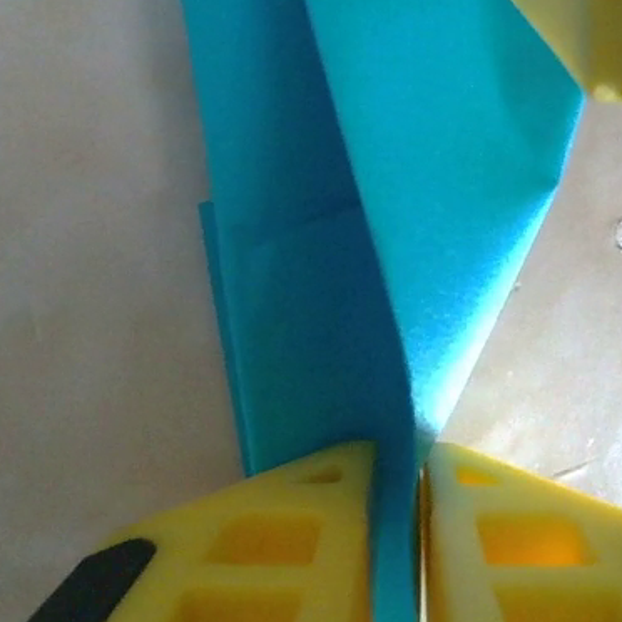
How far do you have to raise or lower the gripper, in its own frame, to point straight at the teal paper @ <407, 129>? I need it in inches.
1.9 inches up

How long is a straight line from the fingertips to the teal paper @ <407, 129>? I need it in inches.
roughly 1.9 inches

